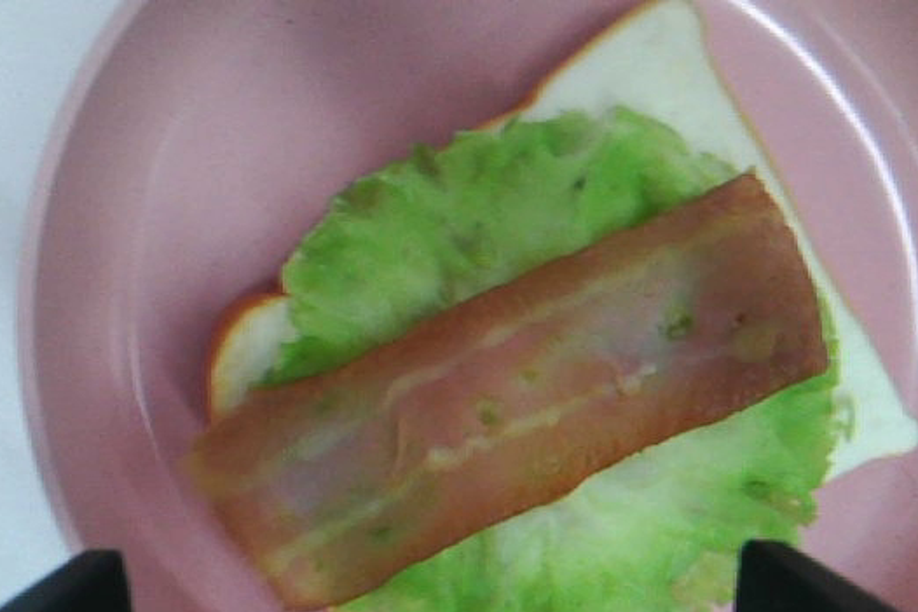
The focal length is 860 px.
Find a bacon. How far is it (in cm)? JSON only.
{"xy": [342, 475], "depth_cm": 16.4}
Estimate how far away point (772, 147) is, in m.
0.187
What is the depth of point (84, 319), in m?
0.175
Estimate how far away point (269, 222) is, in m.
0.185
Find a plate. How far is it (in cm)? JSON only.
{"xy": [219, 117], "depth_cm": 18.0}
